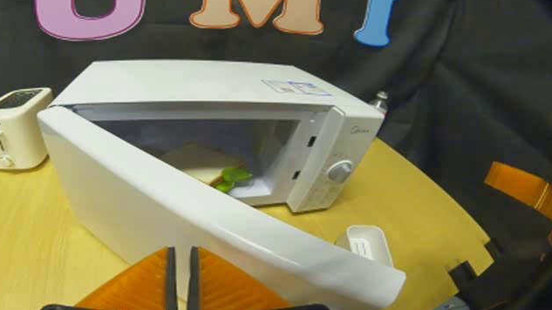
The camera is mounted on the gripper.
How far is the microwave near 228,95 away from the surface at 250,309? A rough figure will do.
Around 0.26 m
How far is the surface at 109,176 away from the half-open door near 192,217? A rough figure will do.
Around 0.08 m
How far is the bench near 10,243 away from the surface at 44,214? A rough figure will do.
Around 0.09 m
How far is the surface at 319,115 away from the surface at 260,192? A rough figure will do.
Around 0.16 m
